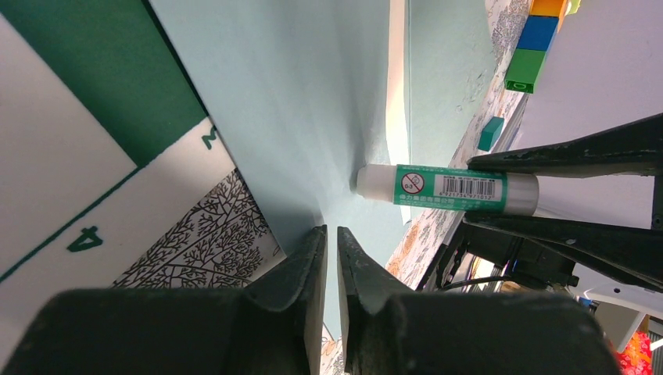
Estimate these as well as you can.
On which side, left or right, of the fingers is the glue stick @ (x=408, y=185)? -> Right
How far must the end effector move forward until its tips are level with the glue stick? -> 1.7cm
